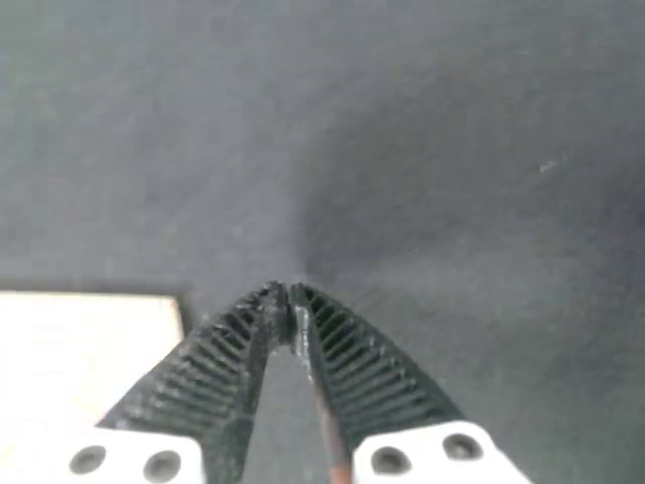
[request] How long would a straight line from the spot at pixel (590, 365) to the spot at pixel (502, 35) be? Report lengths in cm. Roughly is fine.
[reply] I get 10 centimetres.
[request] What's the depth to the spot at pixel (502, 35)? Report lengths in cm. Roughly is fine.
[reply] It's roughly 10 centimetres from the lens.
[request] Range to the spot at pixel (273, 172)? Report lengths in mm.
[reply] It's roughly 120 millimetres from the lens.
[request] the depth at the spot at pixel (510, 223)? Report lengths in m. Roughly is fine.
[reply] 0.12 metres from the camera.
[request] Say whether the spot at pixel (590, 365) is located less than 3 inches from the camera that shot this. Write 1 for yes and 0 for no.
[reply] 0
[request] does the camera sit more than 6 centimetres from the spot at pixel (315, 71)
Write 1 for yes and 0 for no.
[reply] 1
